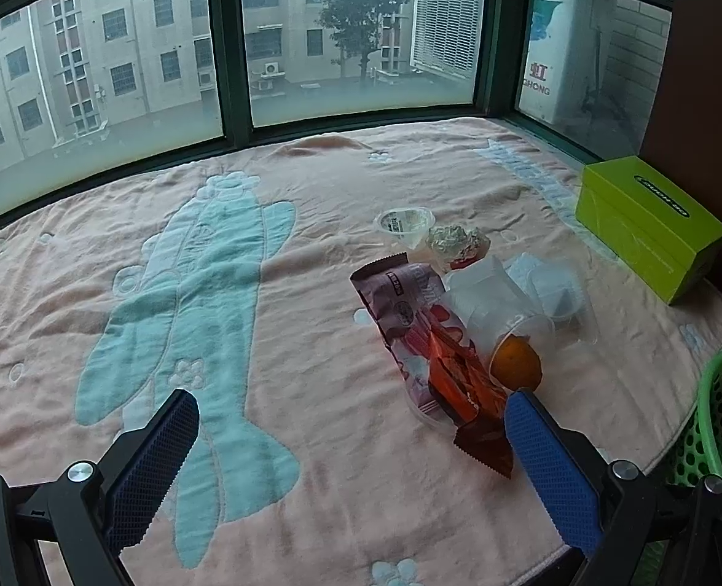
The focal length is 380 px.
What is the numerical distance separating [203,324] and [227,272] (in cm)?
7.1

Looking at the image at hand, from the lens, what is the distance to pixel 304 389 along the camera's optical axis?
297 millimetres

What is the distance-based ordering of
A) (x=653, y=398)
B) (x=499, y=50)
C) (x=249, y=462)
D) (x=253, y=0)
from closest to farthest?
(x=249, y=462)
(x=653, y=398)
(x=253, y=0)
(x=499, y=50)

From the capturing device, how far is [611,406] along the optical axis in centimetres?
27.4

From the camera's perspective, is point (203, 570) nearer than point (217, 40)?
Yes

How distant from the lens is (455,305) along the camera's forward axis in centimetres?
30.3

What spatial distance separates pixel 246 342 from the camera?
0.331 metres

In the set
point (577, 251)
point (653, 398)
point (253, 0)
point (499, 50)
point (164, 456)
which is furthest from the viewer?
point (499, 50)

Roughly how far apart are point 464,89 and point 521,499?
900 mm

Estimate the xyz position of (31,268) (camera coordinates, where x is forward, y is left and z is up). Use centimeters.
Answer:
(39.6, 48.1, 3.3)

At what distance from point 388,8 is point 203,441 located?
31.63 inches

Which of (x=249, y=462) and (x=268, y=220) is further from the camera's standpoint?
(x=268, y=220)

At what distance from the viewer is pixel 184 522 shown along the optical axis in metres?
0.208

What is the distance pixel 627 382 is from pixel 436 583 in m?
0.252

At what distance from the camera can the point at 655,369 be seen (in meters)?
0.298

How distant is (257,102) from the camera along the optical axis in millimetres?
646

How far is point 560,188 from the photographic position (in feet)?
1.856

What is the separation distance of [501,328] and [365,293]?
4.37 inches

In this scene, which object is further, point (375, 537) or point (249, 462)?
point (249, 462)

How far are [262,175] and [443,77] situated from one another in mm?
530

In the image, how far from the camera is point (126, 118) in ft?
1.789

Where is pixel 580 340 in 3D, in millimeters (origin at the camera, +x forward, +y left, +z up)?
(330, -220, -48)

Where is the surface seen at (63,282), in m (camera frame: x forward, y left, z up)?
(0.378, 0.383, 0.012)
